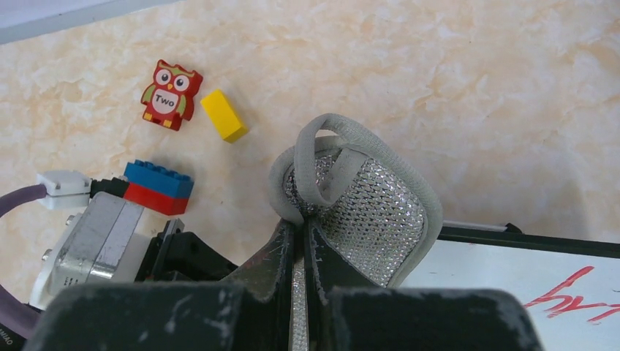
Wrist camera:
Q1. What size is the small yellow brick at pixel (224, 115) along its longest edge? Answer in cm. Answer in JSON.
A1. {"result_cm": 5.5}

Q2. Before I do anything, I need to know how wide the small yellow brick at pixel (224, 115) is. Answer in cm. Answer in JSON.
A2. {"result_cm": 2.7}

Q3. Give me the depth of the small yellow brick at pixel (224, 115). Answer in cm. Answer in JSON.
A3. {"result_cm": 32.7}

